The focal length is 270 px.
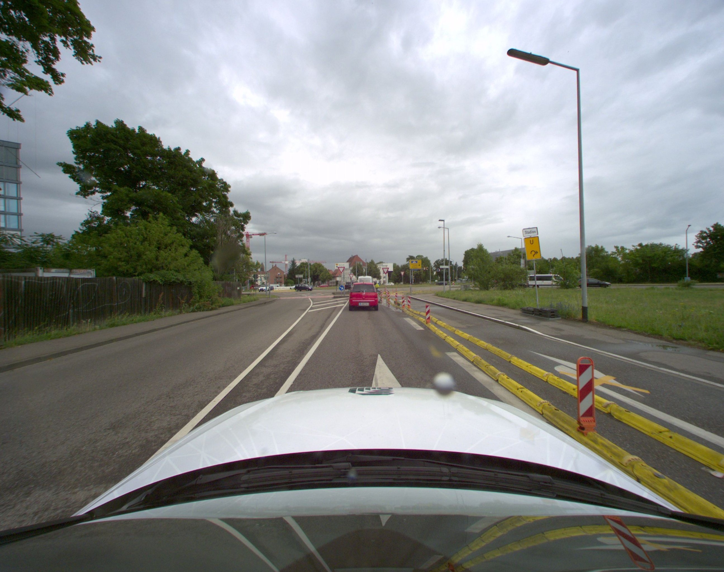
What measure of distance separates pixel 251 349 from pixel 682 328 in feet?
35.6

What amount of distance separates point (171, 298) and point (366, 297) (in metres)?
11.4

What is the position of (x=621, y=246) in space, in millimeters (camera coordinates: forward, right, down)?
(57275, 53756, -7832)

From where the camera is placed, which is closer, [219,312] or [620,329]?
[620,329]

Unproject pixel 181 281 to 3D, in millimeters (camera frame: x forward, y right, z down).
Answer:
(16420, -11212, -183)

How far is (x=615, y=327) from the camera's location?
7.89 meters

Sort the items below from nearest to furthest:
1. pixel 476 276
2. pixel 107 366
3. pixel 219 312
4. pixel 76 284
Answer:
pixel 107 366, pixel 76 284, pixel 219 312, pixel 476 276

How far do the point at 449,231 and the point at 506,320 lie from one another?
33797 mm

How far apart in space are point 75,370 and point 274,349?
3.83 metres

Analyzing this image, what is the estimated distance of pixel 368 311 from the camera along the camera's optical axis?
1447 centimetres

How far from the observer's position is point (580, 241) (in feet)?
29.1

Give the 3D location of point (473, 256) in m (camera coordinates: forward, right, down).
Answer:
(34.19, 13.41, -3.47)

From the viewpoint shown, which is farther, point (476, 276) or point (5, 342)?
point (476, 276)

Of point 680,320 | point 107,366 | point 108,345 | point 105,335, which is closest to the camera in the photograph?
point 107,366

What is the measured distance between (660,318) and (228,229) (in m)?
31.8

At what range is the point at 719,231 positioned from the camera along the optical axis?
4502 centimetres

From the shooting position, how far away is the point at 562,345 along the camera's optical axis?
6.33m

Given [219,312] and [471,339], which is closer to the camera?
[471,339]

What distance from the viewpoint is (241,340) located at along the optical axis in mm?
7763

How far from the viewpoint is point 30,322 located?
841 cm

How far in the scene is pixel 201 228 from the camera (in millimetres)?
27641

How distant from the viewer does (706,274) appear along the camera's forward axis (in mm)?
50599

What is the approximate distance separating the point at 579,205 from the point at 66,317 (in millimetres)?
17985
